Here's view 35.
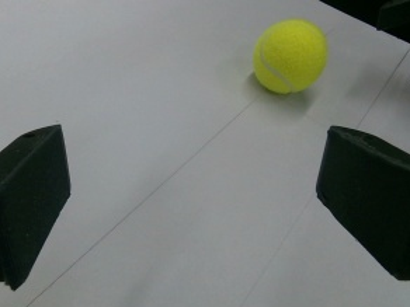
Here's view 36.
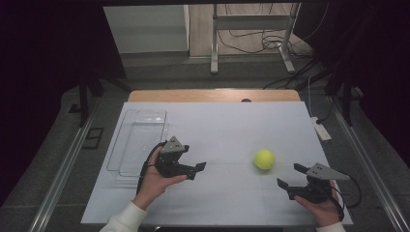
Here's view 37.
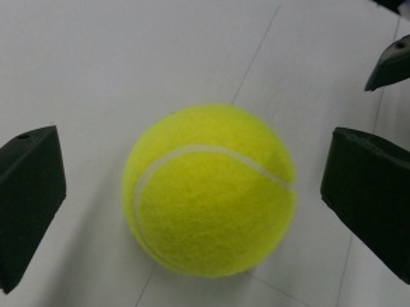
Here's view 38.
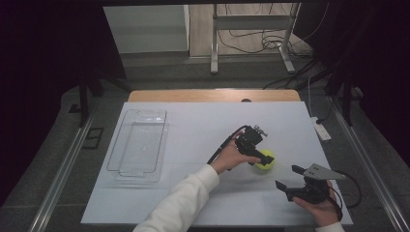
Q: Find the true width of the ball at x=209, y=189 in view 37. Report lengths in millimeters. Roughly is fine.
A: Around 58 mm across.
